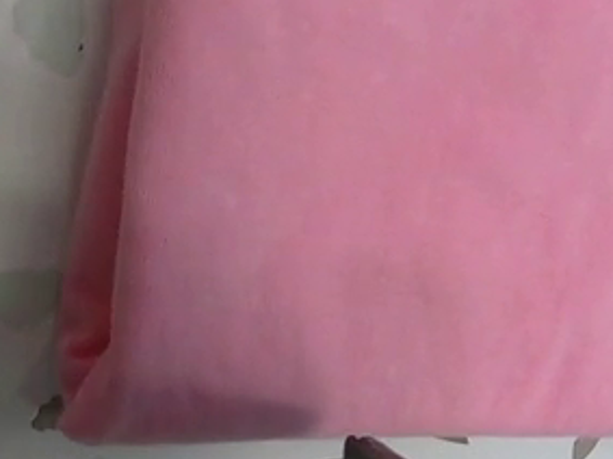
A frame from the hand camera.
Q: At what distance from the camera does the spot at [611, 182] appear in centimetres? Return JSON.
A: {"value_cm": 18.6}
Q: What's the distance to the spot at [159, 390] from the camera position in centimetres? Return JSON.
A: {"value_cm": 13.9}
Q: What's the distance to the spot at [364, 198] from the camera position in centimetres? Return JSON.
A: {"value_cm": 15.6}
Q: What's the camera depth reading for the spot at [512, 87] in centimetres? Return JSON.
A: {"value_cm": 16.8}
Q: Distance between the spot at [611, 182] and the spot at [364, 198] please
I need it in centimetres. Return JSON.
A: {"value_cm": 6.0}
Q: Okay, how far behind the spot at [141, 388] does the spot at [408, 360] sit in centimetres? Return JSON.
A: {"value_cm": 3.2}
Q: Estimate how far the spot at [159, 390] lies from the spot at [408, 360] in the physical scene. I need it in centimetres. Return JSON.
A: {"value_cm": 5.3}
